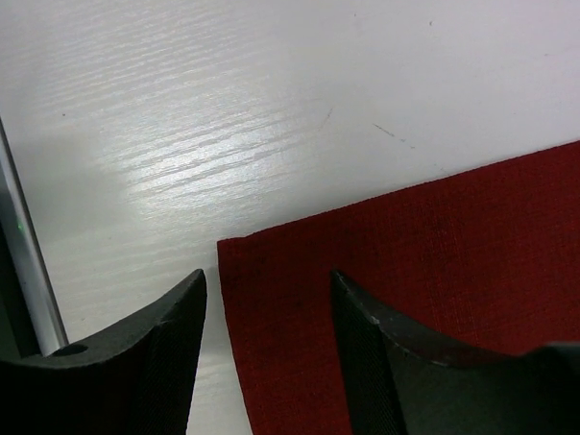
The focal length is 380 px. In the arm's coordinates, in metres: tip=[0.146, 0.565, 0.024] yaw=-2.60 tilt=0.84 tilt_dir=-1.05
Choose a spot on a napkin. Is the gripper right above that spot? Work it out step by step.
Napkin: pixel (417, 281)
Going straight down, the gripper lands at: (265, 276)
Error right in the image ≈ 0.061 m
Error up in the image ≈ -0.003 m
Image right, in the arm's axes = (cos(yaw), sin(yaw)) = (cos(-2.60), sin(-2.60)) = (-0.857, -0.516)
Image up, in the arm's axes = (-sin(yaw), cos(yaw)) = (0.516, -0.857)
Move = error right · image right + error up · image up = 0.061 · (-0.857, -0.516) + (-0.003) · (0.516, -0.857) = (-0.054, -0.029) m
New position = tip + move = (0.146, 0.565) + (-0.054, -0.029) = (0.092, 0.536) m
Distance to move = √((-0.054)² + (-0.029)²) = 0.061 m
Lined up (within 0.02 m)? 0.061 ≥ 0.02, so no
